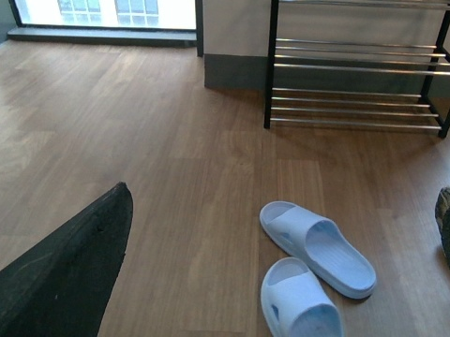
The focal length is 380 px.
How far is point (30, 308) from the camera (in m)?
0.06
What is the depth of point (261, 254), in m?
0.69
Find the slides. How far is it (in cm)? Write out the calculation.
Location: (318, 247)
Endpoints: (267, 205), (374, 285)
Span in the image = √((374 − 267)² + (285 − 205)²) = 134 px
True span ≈ 23.9 cm
Depth = focal length × true span / span in the image = 380 × 23.9 / 134 = 67.8 cm
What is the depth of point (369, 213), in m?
0.77
